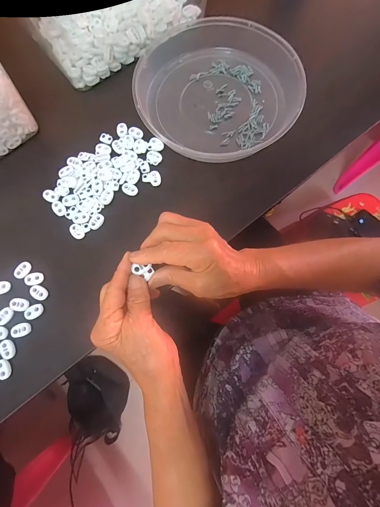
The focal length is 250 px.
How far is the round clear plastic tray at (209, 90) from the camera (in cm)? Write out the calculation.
Endpoints: (132, 89), (306, 89)
True size ≈ 25.7 cm
Apparent size = 306 - 132 = 174 px
Depth = focal length × true size / apparent size = 250 × 25.7 / 174 = 36.9 cm
